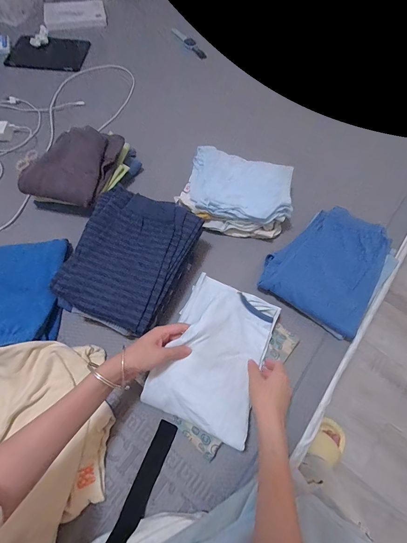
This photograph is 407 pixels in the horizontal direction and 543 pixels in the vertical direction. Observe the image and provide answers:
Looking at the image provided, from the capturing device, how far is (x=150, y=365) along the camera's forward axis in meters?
0.414

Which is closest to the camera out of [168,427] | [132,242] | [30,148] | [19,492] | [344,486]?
[19,492]

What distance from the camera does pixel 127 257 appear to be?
0.512 metres

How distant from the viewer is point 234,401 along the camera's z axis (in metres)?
0.458

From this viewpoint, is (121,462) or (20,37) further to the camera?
(20,37)

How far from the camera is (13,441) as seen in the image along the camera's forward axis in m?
0.306

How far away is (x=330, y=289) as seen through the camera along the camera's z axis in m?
0.559

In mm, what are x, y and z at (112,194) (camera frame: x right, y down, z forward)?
(-186, -157, 570)

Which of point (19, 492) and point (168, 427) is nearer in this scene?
point (19, 492)

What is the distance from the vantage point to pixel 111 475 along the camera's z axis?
44.1 cm

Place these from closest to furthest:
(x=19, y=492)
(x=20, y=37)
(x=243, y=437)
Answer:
(x=19, y=492) → (x=243, y=437) → (x=20, y=37)

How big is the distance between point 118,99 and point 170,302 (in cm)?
70.2

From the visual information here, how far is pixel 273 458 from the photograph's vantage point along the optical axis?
12.71 inches

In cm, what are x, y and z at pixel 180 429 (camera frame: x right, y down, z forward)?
(-3.8, 26.8, 47.2)

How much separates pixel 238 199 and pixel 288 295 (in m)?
0.254

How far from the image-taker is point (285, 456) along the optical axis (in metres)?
0.319

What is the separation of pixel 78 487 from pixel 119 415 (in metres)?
0.108

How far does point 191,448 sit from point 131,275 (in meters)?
0.309

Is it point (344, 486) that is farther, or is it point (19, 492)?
point (344, 486)

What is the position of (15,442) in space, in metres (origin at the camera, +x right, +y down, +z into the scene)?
(-0.208, 0.188, 0.306)

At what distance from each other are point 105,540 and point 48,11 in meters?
1.546

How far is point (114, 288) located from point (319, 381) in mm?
410

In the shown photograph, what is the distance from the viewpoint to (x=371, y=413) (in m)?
0.925
